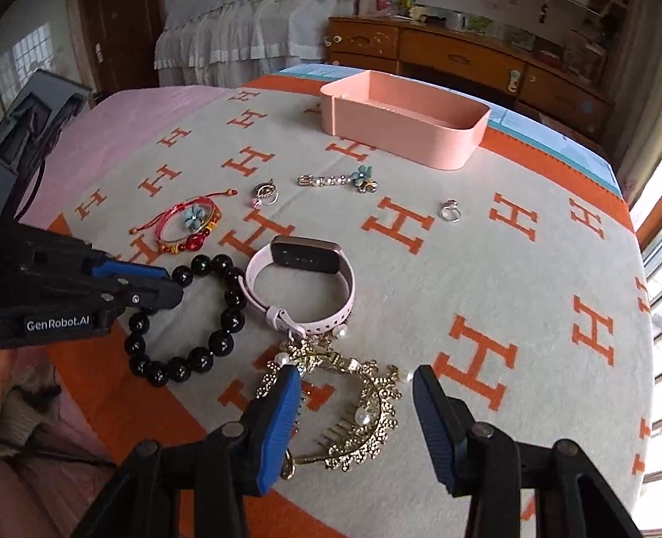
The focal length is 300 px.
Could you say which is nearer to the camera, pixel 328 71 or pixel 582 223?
pixel 582 223

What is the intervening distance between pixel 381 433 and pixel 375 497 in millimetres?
33

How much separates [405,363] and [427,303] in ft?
0.141

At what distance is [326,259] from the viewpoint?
18.4cm

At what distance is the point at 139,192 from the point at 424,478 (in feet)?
1.187

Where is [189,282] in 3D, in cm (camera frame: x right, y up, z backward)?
(-9.9, -0.8, -19.3)

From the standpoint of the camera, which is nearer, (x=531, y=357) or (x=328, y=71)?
(x=531, y=357)

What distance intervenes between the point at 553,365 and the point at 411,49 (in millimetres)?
1228

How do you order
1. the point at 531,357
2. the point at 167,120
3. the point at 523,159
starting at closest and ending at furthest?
the point at 531,357 < the point at 523,159 < the point at 167,120

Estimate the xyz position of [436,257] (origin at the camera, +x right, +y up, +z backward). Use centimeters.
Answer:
(7.3, 0.9, -20.0)

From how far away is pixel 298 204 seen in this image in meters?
0.240

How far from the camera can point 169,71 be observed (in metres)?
1.652

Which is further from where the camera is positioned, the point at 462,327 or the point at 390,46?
the point at 390,46

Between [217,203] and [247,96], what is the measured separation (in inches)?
11.72

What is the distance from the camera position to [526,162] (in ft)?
0.953

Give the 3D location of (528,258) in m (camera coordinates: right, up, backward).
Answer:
(0.153, 0.011, -0.198)

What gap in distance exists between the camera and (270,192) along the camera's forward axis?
0.809 ft

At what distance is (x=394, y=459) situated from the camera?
123 mm

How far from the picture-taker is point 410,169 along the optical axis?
0.269m

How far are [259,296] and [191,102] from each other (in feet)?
3.109

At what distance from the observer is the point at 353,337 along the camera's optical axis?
16.6 cm

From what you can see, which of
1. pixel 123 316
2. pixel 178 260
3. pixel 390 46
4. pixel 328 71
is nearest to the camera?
pixel 123 316

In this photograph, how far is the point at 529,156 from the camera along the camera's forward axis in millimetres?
301
